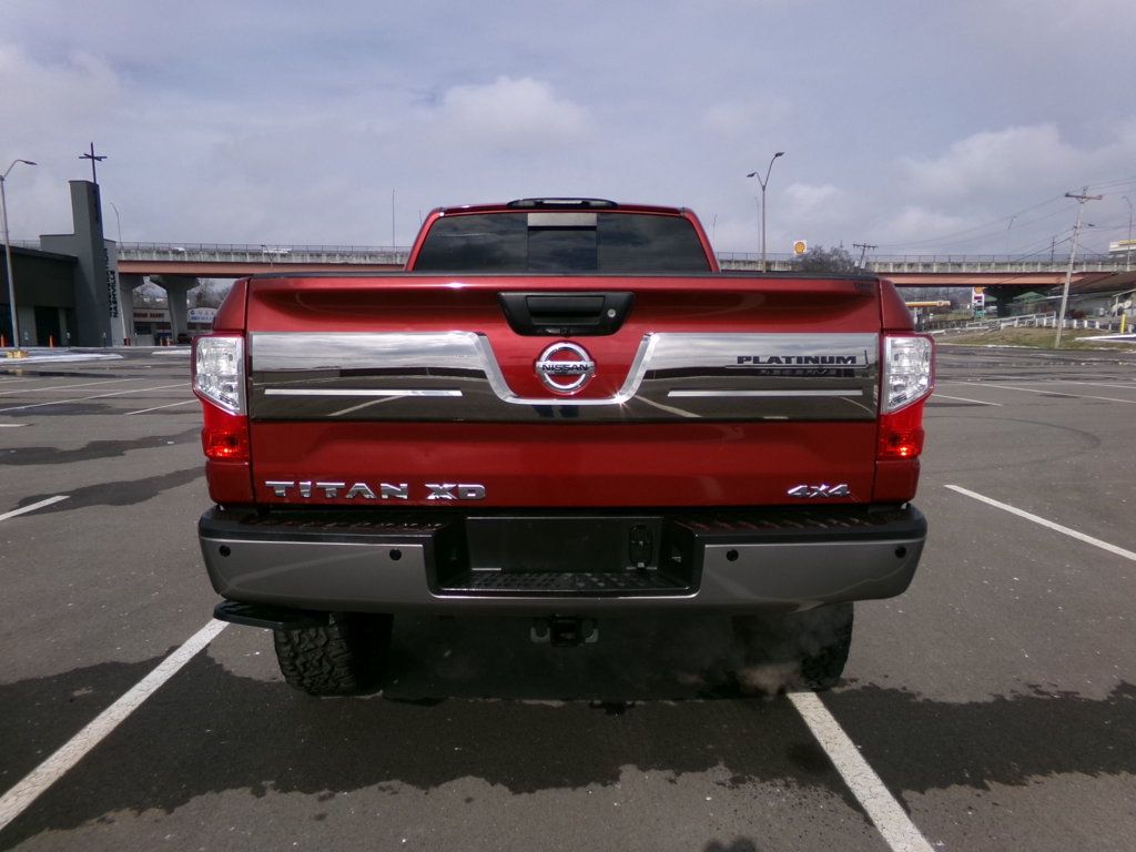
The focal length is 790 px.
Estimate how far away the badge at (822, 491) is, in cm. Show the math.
Opposite edges: (786, 491), (850, 490)
Actual size ≈ 17.1 cm
Apparent size = √((850 - 786)² + (491 - 490)²) = 64 px
Distance = focal length × actual size / apparent size = 790 × 17.1 / 64 = 211.1 cm
